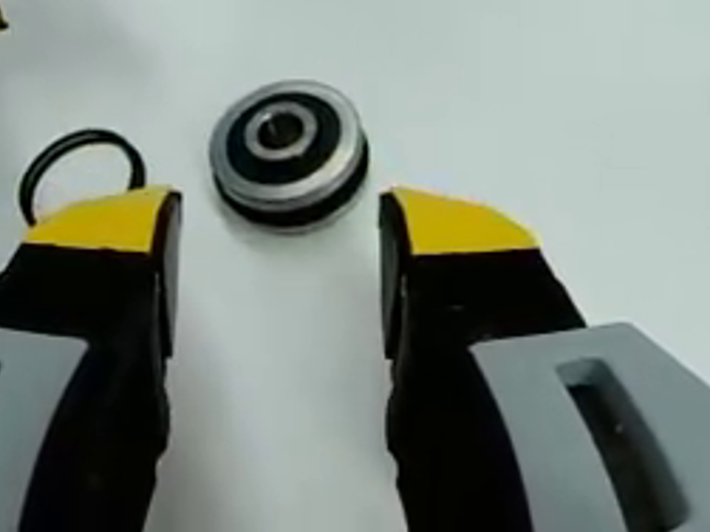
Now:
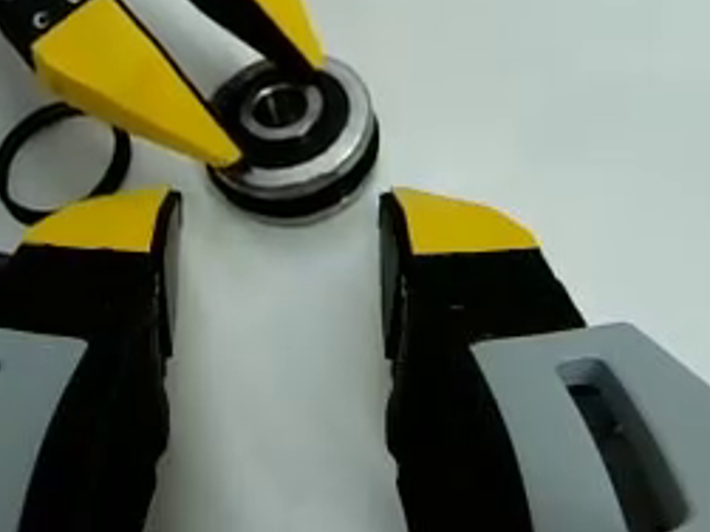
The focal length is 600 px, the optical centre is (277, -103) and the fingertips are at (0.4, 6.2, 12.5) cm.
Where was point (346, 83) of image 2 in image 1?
[338, 107]
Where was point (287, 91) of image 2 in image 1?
[285, 116]
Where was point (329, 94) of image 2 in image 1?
[323, 117]
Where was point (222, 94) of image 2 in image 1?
[226, 119]
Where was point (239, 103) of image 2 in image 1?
[242, 127]
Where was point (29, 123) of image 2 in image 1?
[52, 150]
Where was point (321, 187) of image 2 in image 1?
[317, 199]
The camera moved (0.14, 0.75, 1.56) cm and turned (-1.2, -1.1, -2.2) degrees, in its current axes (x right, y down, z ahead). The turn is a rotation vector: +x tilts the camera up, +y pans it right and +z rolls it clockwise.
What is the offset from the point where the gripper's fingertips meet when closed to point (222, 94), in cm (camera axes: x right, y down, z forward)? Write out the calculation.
In image 1: (226, 119)
Lens distortion: small
Corrected for the turn = (226, 119) rotated by (1.2, 1.1, 2.2) degrees = (230, 103)
Disparity in y = 103 − 94 = 9 px, too small to triangulate
Depth ≈ 14.1 cm
Right of the camera ≈ -1.4 cm
Down from the camera ≈ 4.8 cm
From the fingertips = (right, down, depth) − fingertips = (-1.4, 4.8, 14.1) − (0.4, 6.2, 12.5) = (-1.8, -1.4, 1.6) cm
If I closed now, would that point be between the fingertips? no
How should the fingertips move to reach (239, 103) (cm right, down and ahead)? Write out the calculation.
In image 1: (242, 127)
Lens distortion: small
Corrected for the turn = (242, 127) rotated by (1.2, 1.1, 2.2) degrees = (245, 111)
Disparity in y = 111 − 103 = 8 px, too small to triangulate
Depth ≈ 13.6 cm
Right of the camera ≈ -0.9 cm
Down from the camera ≈ 4.9 cm
From the fingertips = (right, down, depth) − fingertips = (-0.9, 4.9, 13.6) − (0.4, 6.2, 12.5) = (-1.3, -1.3, 1.1) cm
If I closed now, would that point be between the fingertips? maybe
